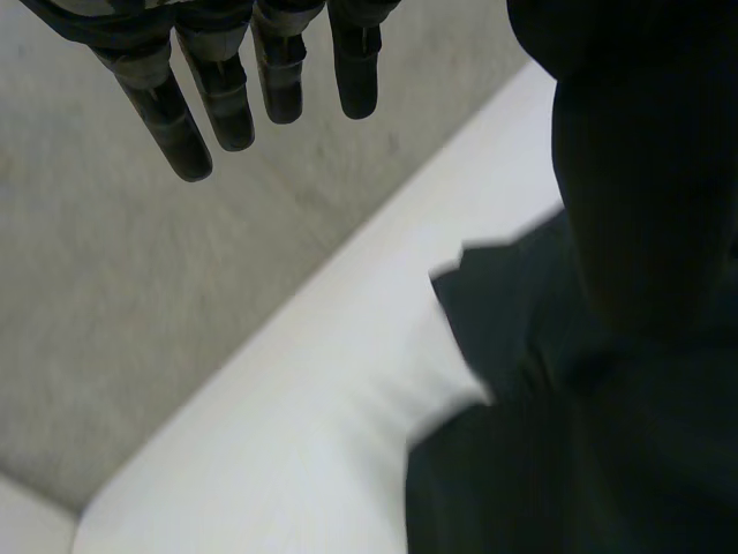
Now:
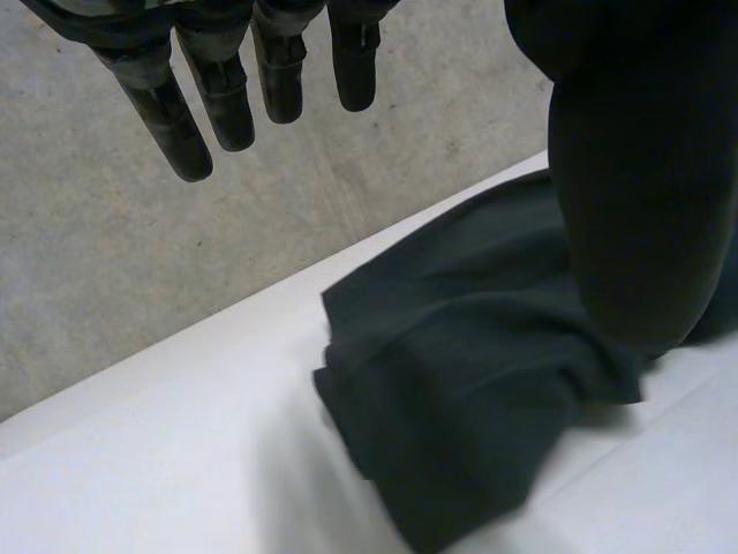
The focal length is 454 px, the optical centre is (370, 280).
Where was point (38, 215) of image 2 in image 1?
[19, 250]
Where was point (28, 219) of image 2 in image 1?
[11, 255]
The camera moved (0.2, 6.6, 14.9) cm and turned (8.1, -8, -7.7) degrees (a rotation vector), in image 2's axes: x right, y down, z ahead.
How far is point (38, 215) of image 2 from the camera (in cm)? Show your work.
In image 1: (19, 250)
Lens distortion: small
Without the rotation = (19, 250) rotated by (-8.1, 8, 7.7) degrees = (115, 276)
Shift in x = 115 − 38 = 77 px
Pixels from centre = 115 − 370 = -255 px
Depth = (focal length × move right − pixels from centre × move ahead) ÷ shift = (454 × 0.2 − (-255) × 14.9) ÷ 77 = (90.8 − (-3799.5)) ÷ 77 = 3890.3 ÷ 77 = 50.5 cm
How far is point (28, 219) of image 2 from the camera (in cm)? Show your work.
In image 1: (11, 255)
Lens distortion: small
Without the rotation = (11, 255) rotated by (-8.1, 8, 7.7) degrees = (107, 279)
Shift in x = 107 − 28 = 79 px
Pixels from centre = 107 − 370 = -263 px
Depth = (focal length × move right − pixels from centre × move ahead) ÷ shift = (454 × 0.2 − (-263) × 14.9) ÷ 79 = (90.8 − (-3918.7)) ÷ 79 = 4009.5 ÷ 79 = 50.8 cm
